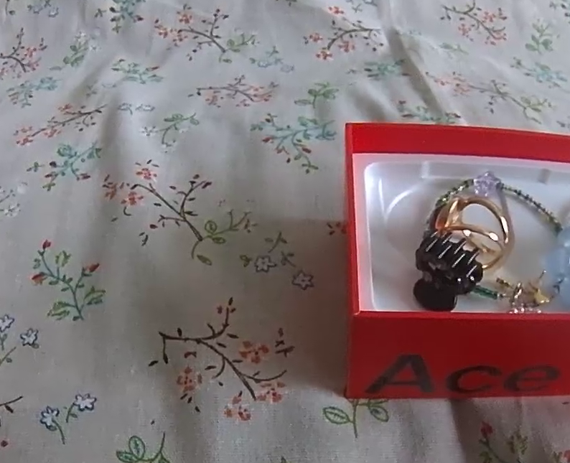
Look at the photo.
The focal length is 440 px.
* **point (289, 356) camera range:** 0.20 meters
* **point (281, 165) vs point (342, 387) depth delta:** 0.08 meters
* **point (410, 214) depth:** 0.20 meters
* **point (421, 261) distance from viewpoint:** 0.18 meters
